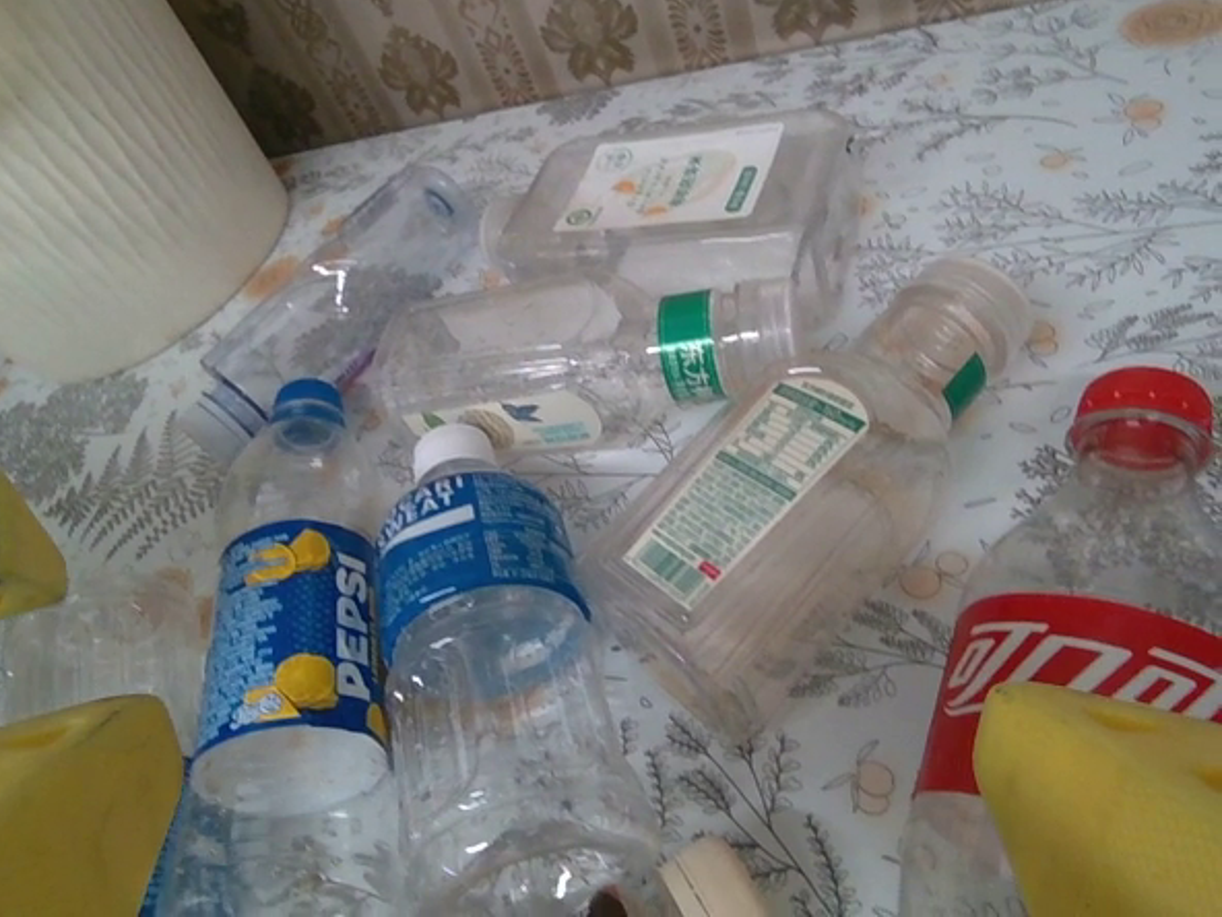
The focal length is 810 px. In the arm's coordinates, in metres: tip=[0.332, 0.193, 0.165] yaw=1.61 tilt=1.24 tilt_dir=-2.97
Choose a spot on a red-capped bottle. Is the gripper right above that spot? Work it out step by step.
Red-capped bottle: pixel (1099, 587)
Going straight down, the gripper lands: below the picture
Offset right in the picture ≈ 0.082 m
Offset up in the picture ≈ 0.049 m
Picture right, in the arm's axes = (cos(yaw), sin(yaw)) = (cos(1.61), sin(1.61)) = (-0.039, 0.999)
Picture up, in the arm's axes = (-sin(yaw), cos(yaw)) = (-0.999, -0.039)
Move = offset right × picture right + offset up × picture up = 0.082 × (-0.039, 0.999) + 0.049 × (-0.999, -0.039) = (-0.052, 0.080) m
Target = tip + move = (0.332, 0.193) + (-0.052, 0.080) = (0.280, 0.273) m
Distance to move = √((-0.052)² + 0.080²) = 0.095 m
Lined up (within 0.02 m)? 0.095 ≥ 0.02, so no
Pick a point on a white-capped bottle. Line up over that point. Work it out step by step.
White-capped bottle: pixel (490, 649)
Going straight down, the gripper lands: below the picture
Offset right in the picture ≈ -0.059 m
Offset up in the picture ≈ 0.067 m
Picture right, in the arm's axes = (cos(yaw), sin(yaw)) = (cos(1.61), sin(1.61)) = (-0.039, 0.999)
Picture up, in the arm's axes = (-sin(yaw), cos(yaw)) = (-0.999, -0.039)
Move = offset right × picture right + offset up × picture up = -0.059 × (-0.039, 0.999) + 0.067 × (-0.999, -0.039) = (-0.065, -0.062) m
Target = tip + move = (0.332, 0.193) + (-0.065, -0.062) = (0.267, 0.131) m
Distance to move = √((-0.065)² + (-0.062)²) = 0.090 m
Lined up before moving (within 0.02 m)? 0.090 ≥ 0.02, so no
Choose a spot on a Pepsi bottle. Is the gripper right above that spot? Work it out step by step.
Pepsi bottle: pixel (294, 628)
Going straight down, the gripper lands: below the picture
Offset right in the picture ≈ -0.128 m
Offset up in the picture ≈ 0.089 m
Picture right, in the arm's axes = (cos(yaw), sin(yaw)) = (cos(1.61), sin(1.61)) = (-0.039, 0.999)
Picture up, in the arm's axes = (-sin(yaw), cos(yaw)) = (-0.999, -0.039)
Move = offset right × picture right + offset up × picture up = -0.128 × (-0.039, 0.999) + 0.089 × (-0.999, -0.039) = (-0.084, -0.131) m
Target = tip + move = (0.332, 0.193) + (-0.084, -0.131) = (0.248, 0.062) m
Distance to move = √((-0.084)² + (-0.131)²) = 0.156 m
Lined up (within 0.02 m)? 0.156 ≥ 0.02, so no
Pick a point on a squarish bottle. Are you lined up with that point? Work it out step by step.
Squarish bottle: pixel (676, 195)
Going straight down, the gripper lands: below the picture
Offset right in the picture ≈ 0.014 m
Offset up in the picture ≈ 0.252 m
Picture right, in the arm's axes = (cos(yaw), sin(yaw)) = (cos(1.61), sin(1.61)) = (-0.039, 0.999)
Picture up, in the arm's axes = (-sin(yaw), cos(yaw)) = (-0.999, -0.039)
Move = offset right × picture right + offset up × picture up = 0.014 × (-0.039, 0.999) + 0.252 × (-0.999, -0.039) = (-0.252, 0.004) m
Target = tip + move = (0.332, 0.193) + (-0.252, 0.004) = (0.080, 0.197) m
Distance to move = √((-0.252)² + 0.004²) = 0.252 m
Lined up (within 0.02 m)? 0.252 ≥ 0.02, so no
